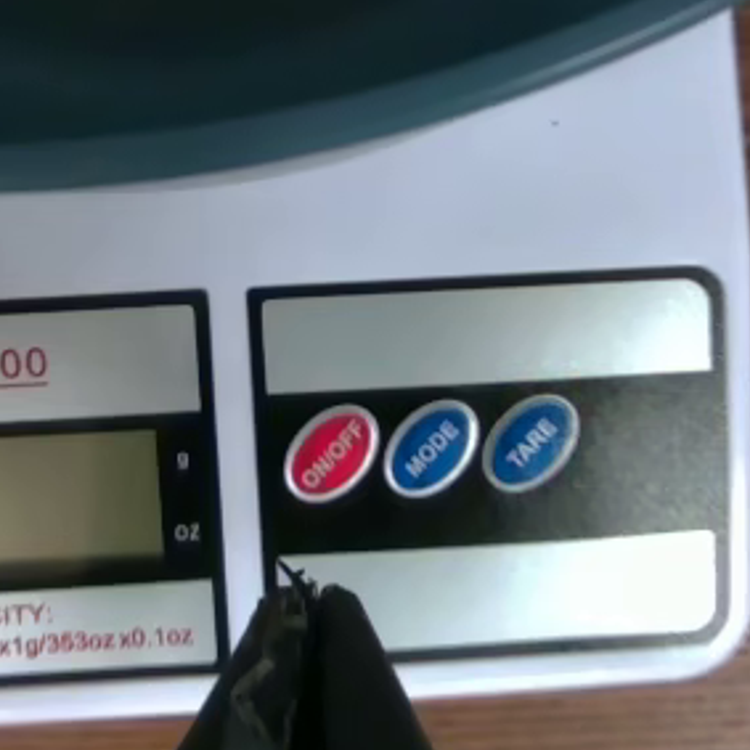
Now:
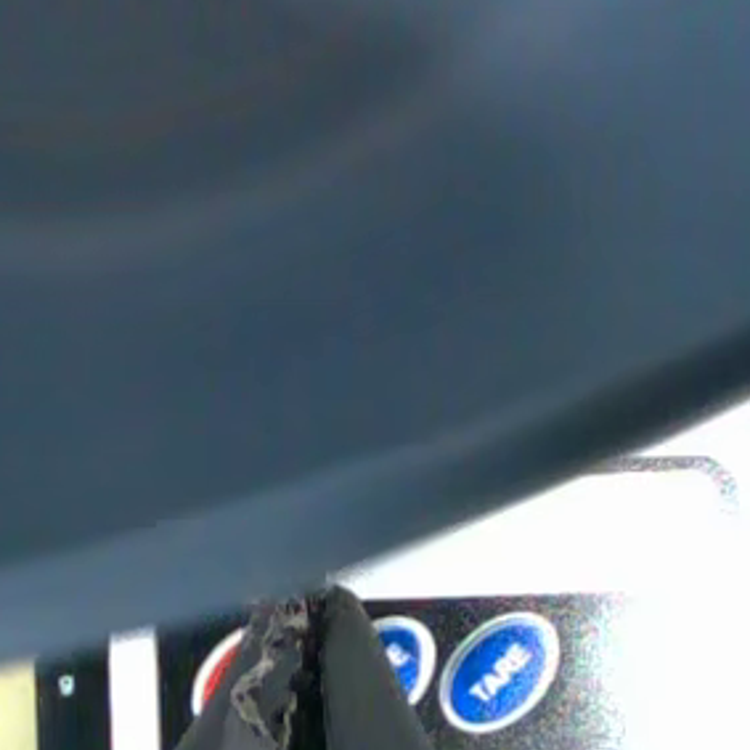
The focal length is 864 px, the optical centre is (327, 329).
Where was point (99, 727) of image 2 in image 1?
[210, 488]
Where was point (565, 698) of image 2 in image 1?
[582, 463]
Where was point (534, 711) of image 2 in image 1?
[558, 473]
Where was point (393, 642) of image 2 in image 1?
[443, 421]
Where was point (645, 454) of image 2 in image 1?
[647, 265]
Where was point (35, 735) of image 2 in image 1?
[159, 501]
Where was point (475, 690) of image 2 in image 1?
[512, 457]
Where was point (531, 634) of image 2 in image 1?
[556, 411]
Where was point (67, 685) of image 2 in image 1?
[184, 460]
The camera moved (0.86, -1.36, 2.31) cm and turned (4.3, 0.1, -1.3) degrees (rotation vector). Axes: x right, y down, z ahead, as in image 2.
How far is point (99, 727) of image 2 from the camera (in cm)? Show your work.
In image 1: (210, 488)
Lens distortion: small
Without the rotation = (210, 488) rotated by (-4.3, -0.1, 1.3) degrees = (202, 553)
Disparity in y = 553 − 727 = -174 px
Pixels from centre = 553 − 329 = 224 px
Depth = (focal length × move down − pixels from centre × move ahead) / disparity = (864 × (-1.36) − 224 × 2.31) / (-174) = (-1175.04 − 517.44) / (-174) = -1692.48 / (-174) = 9.7 cm
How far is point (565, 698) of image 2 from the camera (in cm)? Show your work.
In image 1: (582, 463)
Lens distortion: small
Without the rotation = (582, 463) rotated by (-4.3, -0.1, 1.3) degrees = (580, 536)
Disparity in y = 536 − 698 = -162 px
Pixels from centre = 536 − 329 = 207 px
Depth = (focal length × move down − pixels from centre × move ahead) / disparity = (864 × (-1.36) − 207 × 2.31) / (-162) = (-1175.04 − 478.17) / (-162) = -1653.21 / (-162) = 10.2 cm
